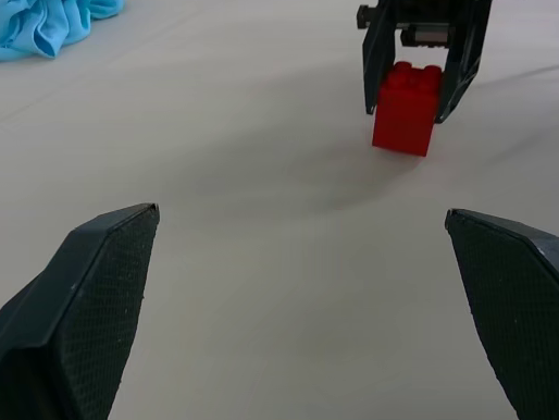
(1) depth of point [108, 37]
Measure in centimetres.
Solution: The camera is 42.1cm from point [108, 37].
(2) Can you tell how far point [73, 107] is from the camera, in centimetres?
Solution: 31.7cm.
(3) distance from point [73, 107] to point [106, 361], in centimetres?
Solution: I'd say 29.5cm.
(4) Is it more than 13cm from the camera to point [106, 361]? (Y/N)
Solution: N
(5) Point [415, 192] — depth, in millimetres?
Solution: Depth: 221mm.
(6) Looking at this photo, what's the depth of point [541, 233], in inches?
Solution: Somewhere near 3.1in.
